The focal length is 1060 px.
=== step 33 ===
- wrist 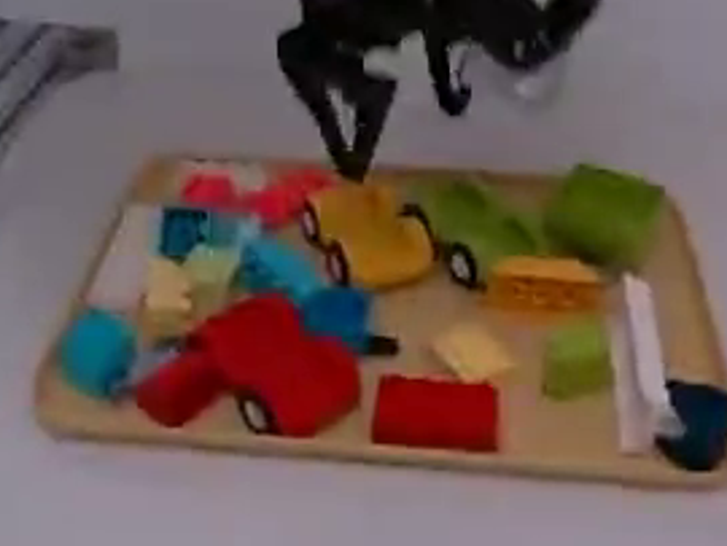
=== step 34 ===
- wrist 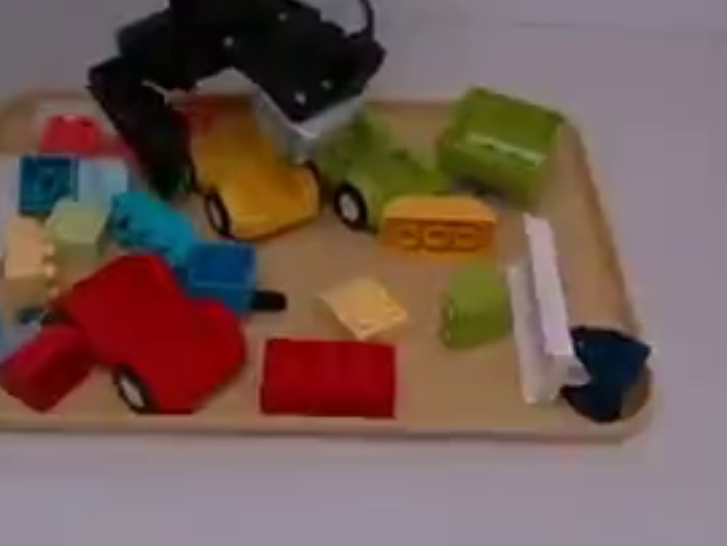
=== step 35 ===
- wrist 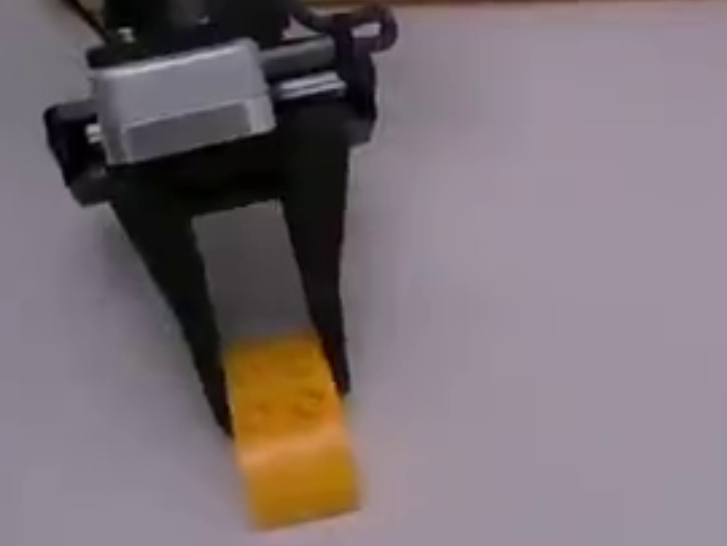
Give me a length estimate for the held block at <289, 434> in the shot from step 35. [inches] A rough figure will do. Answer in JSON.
{"answer_in": 2}
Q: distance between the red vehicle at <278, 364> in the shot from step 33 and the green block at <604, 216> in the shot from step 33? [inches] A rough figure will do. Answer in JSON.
{"answer_in": 9}
